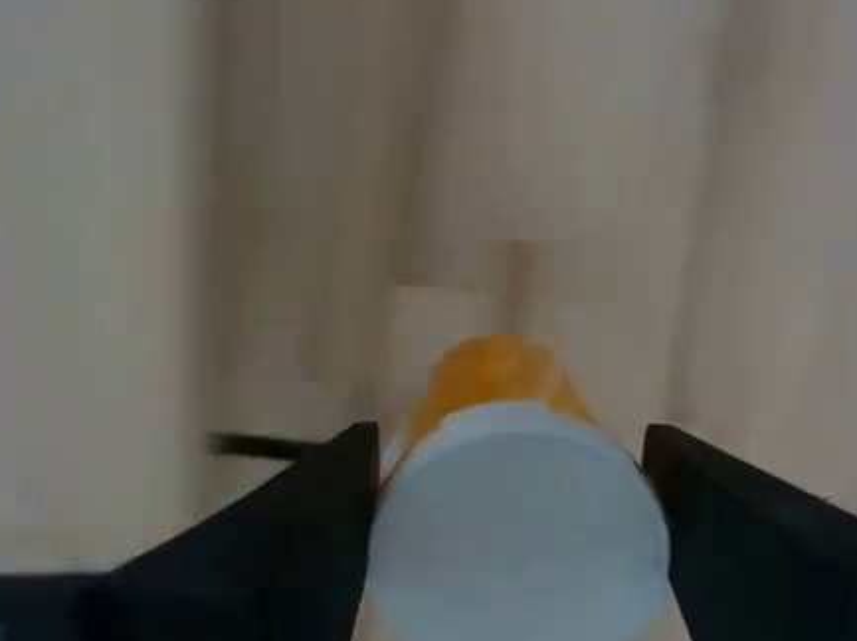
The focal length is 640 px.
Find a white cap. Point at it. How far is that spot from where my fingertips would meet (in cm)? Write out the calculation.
Where the fingertips would meet: pixel (522, 460), depth ~ 11.0 cm
White cap: pixel (519, 586), depth ~ 9.4 cm
Forward = object depth - fingertip depth = 9.4 - 11.0 = -1.6 cm
Right of the fingertips ~ -0.2 cm
Down from the fingertips ~ 1.6 cm
Distance = sqrt(forward**2 + right**2 + down**2) = sqrt((-1.6)**2 + (-0.2)**2 + 1.6**2) = 2.3 cm
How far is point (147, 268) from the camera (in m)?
0.31
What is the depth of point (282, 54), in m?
0.29
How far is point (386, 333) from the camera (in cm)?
30.9
